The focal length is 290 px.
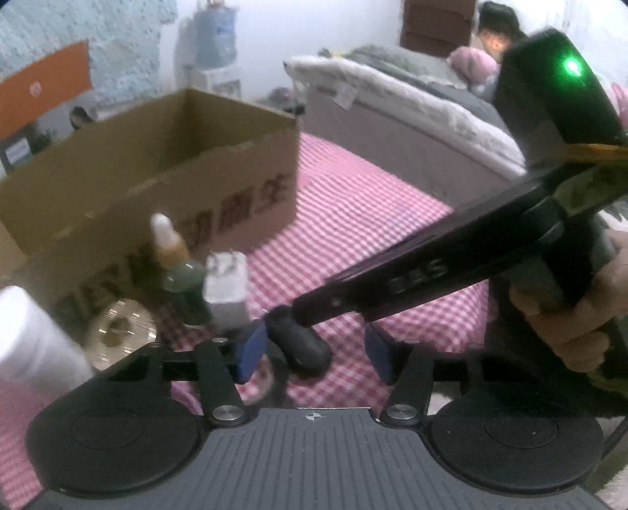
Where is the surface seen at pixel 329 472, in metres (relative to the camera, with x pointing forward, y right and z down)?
(0.043, 0.002, 0.038)

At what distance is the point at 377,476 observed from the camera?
0.041 metres

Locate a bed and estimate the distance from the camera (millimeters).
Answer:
(412,118), 520 millimeters

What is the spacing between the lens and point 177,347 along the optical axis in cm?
19.0

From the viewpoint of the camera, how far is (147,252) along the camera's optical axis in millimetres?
172

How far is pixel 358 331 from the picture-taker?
20.9 centimetres

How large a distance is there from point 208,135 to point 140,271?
0.711 ft

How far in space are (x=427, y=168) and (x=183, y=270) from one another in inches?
21.46

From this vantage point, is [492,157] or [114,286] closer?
[114,286]

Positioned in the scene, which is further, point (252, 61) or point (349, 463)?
point (252, 61)

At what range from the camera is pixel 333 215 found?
298 millimetres

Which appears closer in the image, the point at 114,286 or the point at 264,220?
the point at 114,286

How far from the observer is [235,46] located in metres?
1.309

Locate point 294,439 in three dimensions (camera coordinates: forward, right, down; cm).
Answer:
(5.2, -0.4, 3.7)

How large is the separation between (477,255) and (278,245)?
7.96 inches

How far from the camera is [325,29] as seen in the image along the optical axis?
5.653 feet

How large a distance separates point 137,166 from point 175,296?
0.235 m

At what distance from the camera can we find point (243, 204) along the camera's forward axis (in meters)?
0.218
